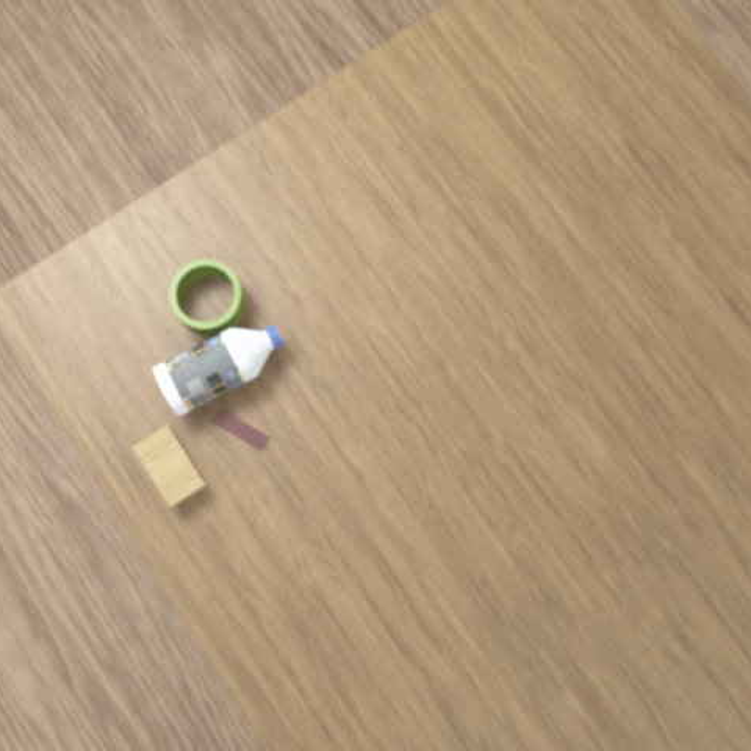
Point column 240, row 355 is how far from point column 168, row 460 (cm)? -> 16.1 cm
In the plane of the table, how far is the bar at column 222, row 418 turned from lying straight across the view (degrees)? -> 30°
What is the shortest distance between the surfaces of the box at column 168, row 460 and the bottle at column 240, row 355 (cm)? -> 1.8 cm
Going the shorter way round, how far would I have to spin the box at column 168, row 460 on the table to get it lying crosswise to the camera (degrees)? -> 56°
